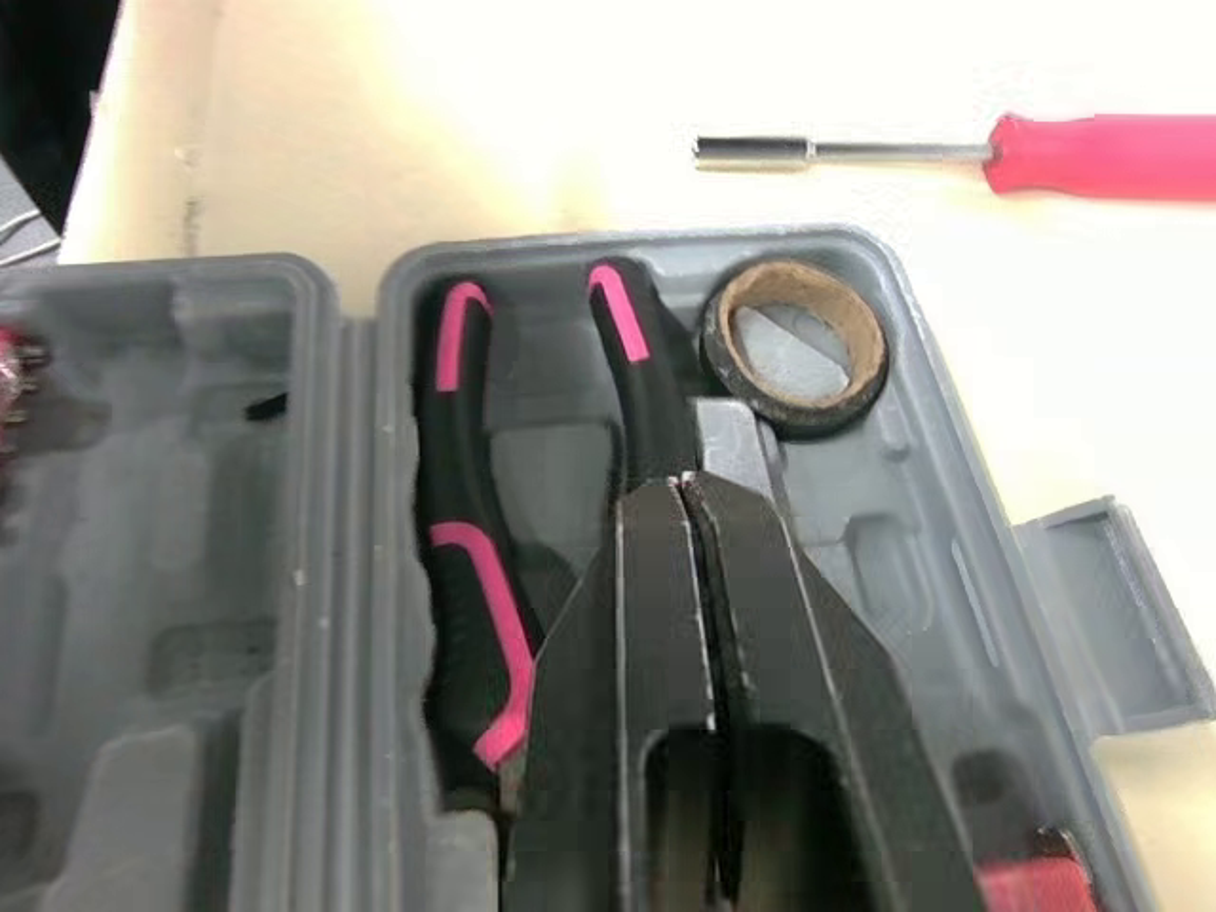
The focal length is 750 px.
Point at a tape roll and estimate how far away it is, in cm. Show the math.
Location: (770, 284)
Opposite edges: (731, 280), (863, 412)
Size in the image = sqrt((863 - 731)^2 + (412 - 280)^2) = 187 px
Real size ≈ 4.2 cm
Distance = focal length * real size / size in the image = 750 * 4.2 / 187 = 16.8 cm
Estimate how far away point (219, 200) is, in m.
0.197
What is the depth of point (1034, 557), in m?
0.144
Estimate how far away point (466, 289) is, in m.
0.163
